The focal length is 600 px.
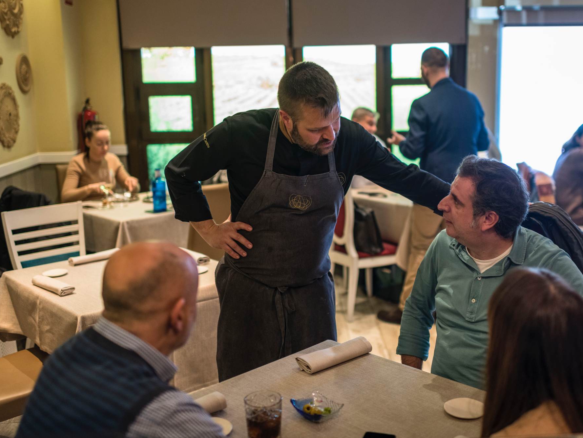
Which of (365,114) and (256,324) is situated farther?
(365,114)

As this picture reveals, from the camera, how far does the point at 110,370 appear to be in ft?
3.22

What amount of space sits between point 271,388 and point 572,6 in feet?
18.1

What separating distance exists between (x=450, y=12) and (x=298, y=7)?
1428 millimetres

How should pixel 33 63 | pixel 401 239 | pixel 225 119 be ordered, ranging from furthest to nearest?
pixel 33 63
pixel 401 239
pixel 225 119

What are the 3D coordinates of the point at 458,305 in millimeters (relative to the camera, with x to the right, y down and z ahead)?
(502, 258, 1801)

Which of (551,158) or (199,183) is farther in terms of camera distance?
(551,158)

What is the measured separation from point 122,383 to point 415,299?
4.05 feet

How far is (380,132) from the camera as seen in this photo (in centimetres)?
596

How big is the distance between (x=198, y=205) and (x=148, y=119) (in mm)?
4135

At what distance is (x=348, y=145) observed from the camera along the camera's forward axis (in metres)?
2.00

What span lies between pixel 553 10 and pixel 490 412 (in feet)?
18.3

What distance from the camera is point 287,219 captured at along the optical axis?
1917mm

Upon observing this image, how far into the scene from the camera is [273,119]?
1.92m

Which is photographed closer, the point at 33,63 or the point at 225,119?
the point at 225,119

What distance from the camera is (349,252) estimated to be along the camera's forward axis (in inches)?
167

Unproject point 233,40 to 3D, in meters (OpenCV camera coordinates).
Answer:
(-0.55, -1.69, 5.71)

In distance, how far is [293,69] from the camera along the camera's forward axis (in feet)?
5.92

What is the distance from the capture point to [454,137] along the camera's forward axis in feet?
13.0

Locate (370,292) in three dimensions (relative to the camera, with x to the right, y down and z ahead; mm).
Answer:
(628, 584, 4758)

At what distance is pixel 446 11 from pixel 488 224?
4.40 meters

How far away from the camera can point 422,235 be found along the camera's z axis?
400cm

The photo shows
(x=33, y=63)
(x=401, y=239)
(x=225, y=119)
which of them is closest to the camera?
(x=225, y=119)
